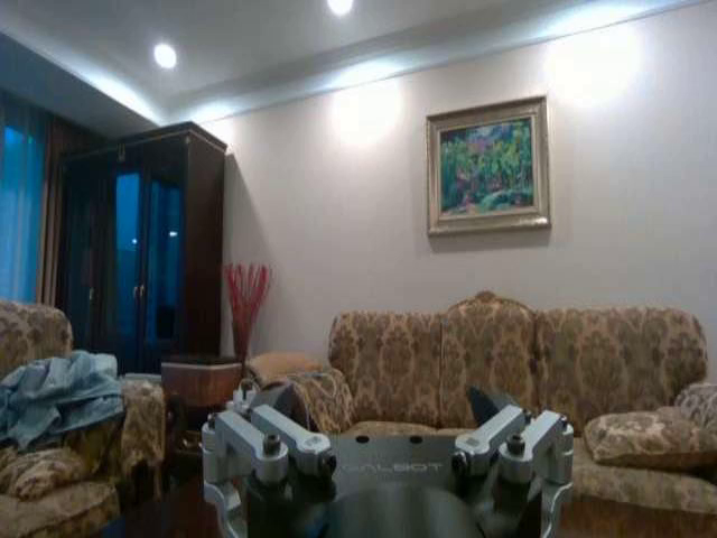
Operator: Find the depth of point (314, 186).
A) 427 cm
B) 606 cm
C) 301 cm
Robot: C)
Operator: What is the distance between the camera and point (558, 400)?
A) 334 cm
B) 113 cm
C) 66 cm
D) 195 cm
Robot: D)
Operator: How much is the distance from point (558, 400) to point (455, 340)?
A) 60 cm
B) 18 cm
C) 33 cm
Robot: A)
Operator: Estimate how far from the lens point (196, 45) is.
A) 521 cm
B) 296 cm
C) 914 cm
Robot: B)
